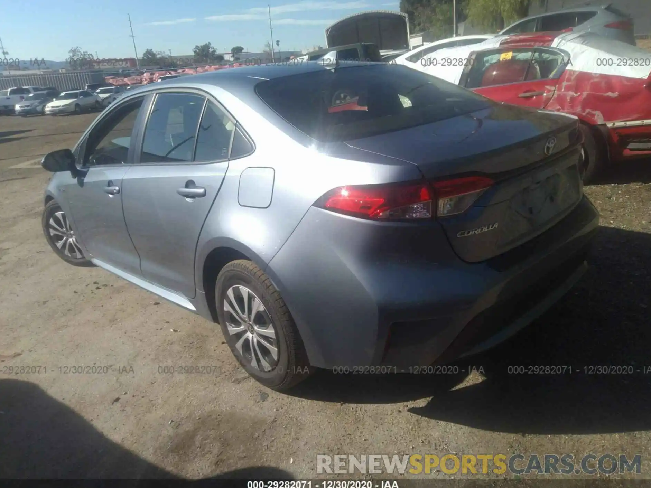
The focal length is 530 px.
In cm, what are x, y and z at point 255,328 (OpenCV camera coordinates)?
(-37, 45, 280)

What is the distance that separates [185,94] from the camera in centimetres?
323

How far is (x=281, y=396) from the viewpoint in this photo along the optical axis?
9.63ft

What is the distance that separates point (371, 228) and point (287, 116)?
86 centimetres

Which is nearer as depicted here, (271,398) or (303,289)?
(303,289)

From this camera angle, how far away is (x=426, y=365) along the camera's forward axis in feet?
7.64

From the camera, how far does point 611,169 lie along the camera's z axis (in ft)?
19.8

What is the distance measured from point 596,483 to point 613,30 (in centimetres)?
920

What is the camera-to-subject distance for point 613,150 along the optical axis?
513 centimetres

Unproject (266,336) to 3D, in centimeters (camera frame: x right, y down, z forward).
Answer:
(-31, 49, 275)

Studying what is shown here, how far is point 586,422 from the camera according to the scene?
245 centimetres

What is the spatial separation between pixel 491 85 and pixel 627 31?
5.04 metres

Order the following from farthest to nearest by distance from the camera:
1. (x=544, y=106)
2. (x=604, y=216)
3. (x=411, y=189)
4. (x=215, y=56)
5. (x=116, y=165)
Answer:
(x=215, y=56), (x=544, y=106), (x=604, y=216), (x=116, y=165), (x=411, y=189)

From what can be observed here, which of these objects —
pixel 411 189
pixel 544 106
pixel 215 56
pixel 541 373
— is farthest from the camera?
pixel 215 56

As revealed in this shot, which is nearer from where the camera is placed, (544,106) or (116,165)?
(116,165)

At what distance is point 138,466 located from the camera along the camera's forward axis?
2.54 m

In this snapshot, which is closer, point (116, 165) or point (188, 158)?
point (188, 158)

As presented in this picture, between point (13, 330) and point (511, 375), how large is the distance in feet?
11.7

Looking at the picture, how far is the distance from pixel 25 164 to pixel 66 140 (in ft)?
18.1

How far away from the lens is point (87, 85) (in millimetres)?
35510

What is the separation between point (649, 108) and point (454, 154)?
3630 millimetres

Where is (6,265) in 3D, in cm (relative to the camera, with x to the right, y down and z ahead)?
(-324, 22, 534)

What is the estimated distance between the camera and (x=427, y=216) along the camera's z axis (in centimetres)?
217
